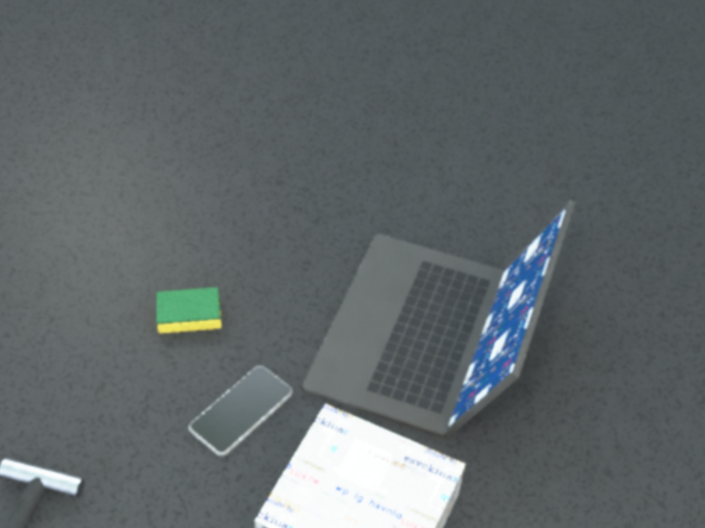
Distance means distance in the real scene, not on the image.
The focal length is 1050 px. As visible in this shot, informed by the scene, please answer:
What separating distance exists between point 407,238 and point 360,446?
0.456 metres

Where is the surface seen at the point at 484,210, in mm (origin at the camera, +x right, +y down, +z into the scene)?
(221, -90, 1751)

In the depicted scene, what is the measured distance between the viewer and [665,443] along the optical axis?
1.464 metres

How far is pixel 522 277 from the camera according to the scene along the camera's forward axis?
1.513 metres

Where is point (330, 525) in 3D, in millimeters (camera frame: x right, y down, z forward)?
(-27, 322, 1277)

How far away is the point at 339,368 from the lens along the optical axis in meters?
1.517

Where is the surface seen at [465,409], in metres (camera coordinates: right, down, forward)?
(0.152, 0.198, 1.412)

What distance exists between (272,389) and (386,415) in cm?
16.9

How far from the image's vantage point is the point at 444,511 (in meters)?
1.314

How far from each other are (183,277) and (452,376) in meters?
0.449

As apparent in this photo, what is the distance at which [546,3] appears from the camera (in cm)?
213.7

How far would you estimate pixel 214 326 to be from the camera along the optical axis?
1565mm

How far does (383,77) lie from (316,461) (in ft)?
2.887

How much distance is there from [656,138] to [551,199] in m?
0.261

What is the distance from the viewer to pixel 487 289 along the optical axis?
162.2 centimetres

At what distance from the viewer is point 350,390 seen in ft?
4.895

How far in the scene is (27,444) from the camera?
143.1 centimetres
